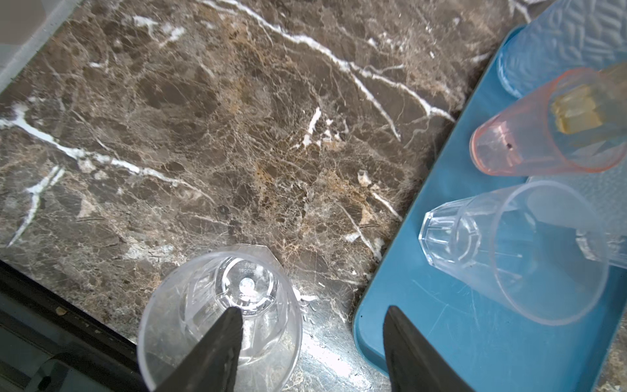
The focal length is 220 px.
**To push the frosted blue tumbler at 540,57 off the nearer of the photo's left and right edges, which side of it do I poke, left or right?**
Left.

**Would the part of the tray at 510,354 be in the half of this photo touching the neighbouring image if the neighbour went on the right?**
Yes.

